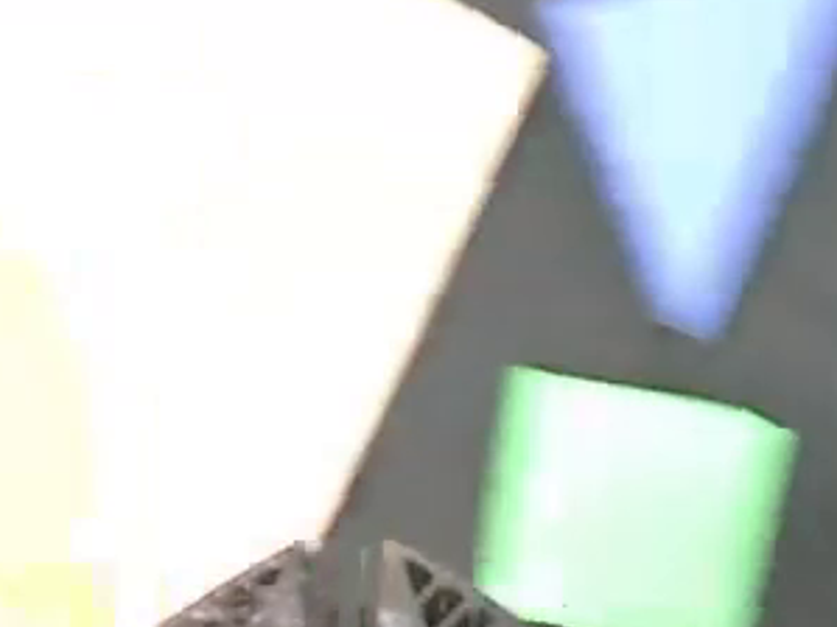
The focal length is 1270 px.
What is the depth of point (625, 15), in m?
0.181
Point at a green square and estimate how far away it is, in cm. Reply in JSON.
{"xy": [634, 516], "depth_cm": 18.4}
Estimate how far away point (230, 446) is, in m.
0.185
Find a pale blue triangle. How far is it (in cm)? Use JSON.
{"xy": [723, 76], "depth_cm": 17.9}
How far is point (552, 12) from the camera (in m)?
0.185
